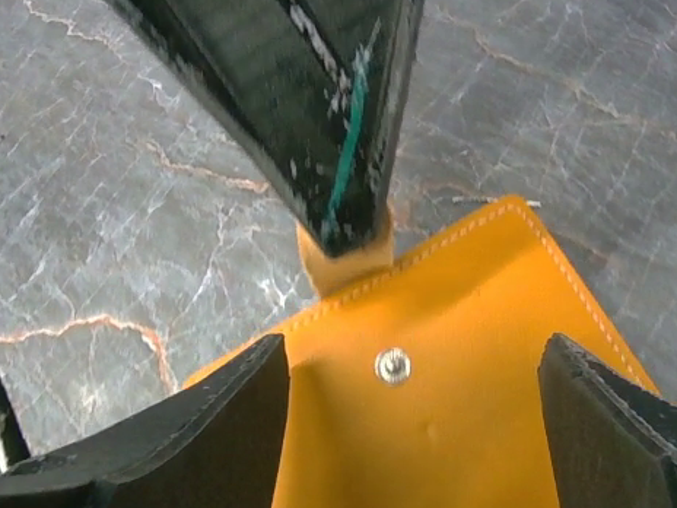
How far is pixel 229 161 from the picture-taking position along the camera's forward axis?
235mm

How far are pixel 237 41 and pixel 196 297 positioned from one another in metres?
0.112

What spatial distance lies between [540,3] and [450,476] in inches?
6.80

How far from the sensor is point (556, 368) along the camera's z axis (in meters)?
0.124

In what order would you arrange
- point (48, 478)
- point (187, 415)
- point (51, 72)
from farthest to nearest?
point (51, 72) → point (187, 415) → point (48, 478)

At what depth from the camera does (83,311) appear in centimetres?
22.3

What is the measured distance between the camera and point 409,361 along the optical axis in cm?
16.8

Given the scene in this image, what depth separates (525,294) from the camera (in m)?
0.166

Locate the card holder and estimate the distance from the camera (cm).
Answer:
[432, 463], 15.7 cm

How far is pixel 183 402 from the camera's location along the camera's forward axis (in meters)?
0.103

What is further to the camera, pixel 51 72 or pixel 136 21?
pixel 51 72

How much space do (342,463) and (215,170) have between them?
12.0 cm

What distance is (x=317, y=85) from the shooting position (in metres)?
0.120

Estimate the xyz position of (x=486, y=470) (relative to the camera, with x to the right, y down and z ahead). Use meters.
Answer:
(0.037, 0.054, 0.153)

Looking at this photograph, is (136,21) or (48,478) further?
(136,21)

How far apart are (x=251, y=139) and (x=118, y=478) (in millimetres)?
71

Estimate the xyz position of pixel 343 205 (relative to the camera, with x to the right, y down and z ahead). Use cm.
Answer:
(0.1, -1.0, 13.1)

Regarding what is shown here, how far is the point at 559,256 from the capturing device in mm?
167
